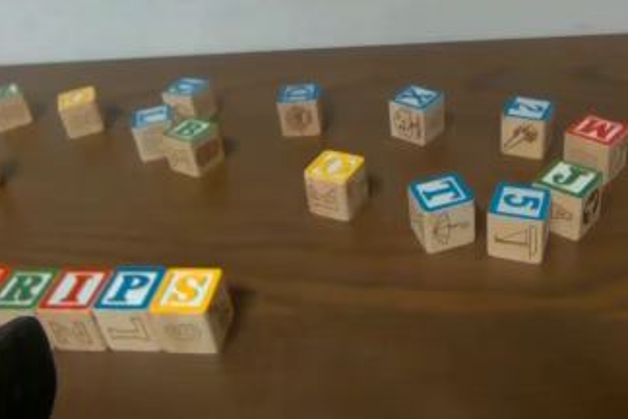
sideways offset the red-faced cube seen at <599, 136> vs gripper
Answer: Right by 14.9 cm.
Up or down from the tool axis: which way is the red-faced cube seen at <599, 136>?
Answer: Down.
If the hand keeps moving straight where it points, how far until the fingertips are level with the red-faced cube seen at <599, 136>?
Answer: 28.7 cm.
